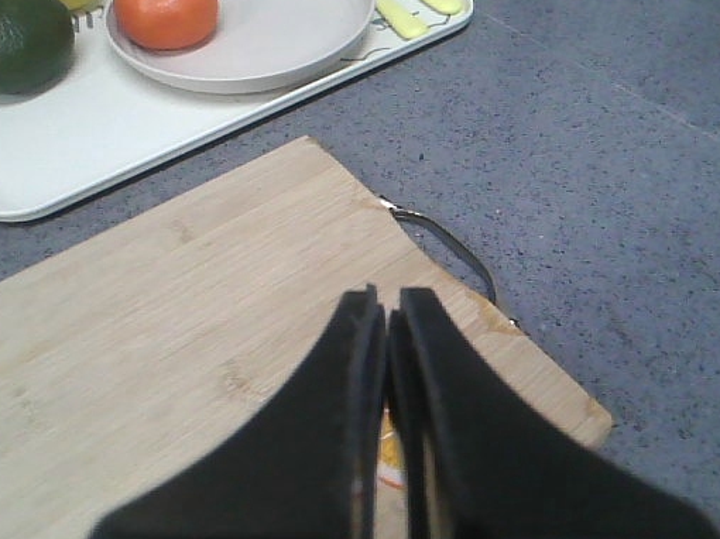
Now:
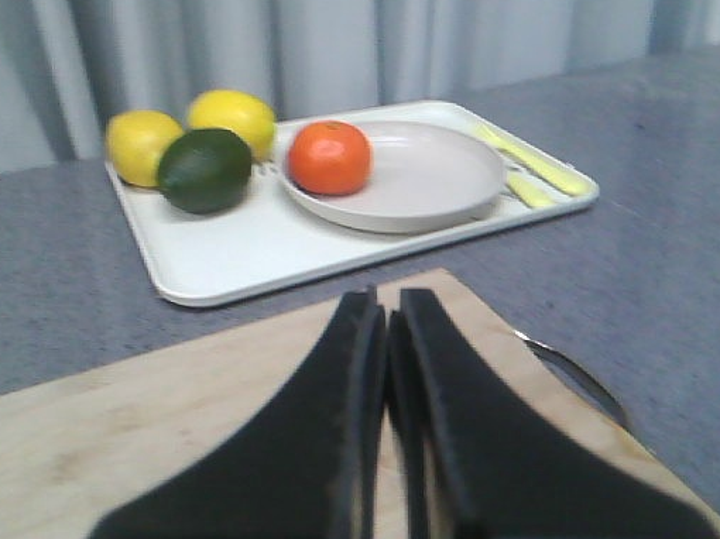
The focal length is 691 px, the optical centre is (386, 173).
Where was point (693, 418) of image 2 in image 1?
[559, 268]
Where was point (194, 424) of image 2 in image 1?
[31, 374]
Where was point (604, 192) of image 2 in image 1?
[481, 5]
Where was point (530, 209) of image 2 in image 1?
[402, 41]
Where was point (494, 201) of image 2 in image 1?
[364, 33]
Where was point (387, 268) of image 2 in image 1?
[246, 137]
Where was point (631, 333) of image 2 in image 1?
[502, 179]
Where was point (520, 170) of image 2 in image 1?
out of view
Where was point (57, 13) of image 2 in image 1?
out of view
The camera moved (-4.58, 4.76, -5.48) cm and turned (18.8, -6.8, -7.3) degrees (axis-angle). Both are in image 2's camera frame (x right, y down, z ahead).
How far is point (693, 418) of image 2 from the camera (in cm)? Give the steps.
Same point in image 1: (559, 268)
Lens distortion: small
Without the rotation = (559, 268) rotated by (-18.8, 6.8, 7.3) degrees = (644, 560)
Parallax in y = 560 - 418 = 142 px
Pixels from centre = 560 - 173 = 387 px
Depth = (focal length × move down - pixels from centre × move ahead) / parallax = (691 × 4.76 - 387 × (-5.48)) / 142 = (3289.16 - (-2120.76)) / 142 = 5409.92 / 142 = 38.1 cm
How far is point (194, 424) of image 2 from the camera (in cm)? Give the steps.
Same point in image 1: (31, 374)
Lens distortion: small
Without the rotation = (31, 374) rotated by (-18.8, 6.8, 7.3) degrees = (46, 584)
Parallax in y = 584 - 424 = 160 px
Pixels from centre = 584 - 173 = 411 px
Depth = (focal length × move down - pixels from centre × move ahead) / parallax = (691 × 4.76 - 411 × (-5.48)) / 160 = (3289.16 - (-2252.28)) / 160 = 5541.44 / 160 = 34.6 cm
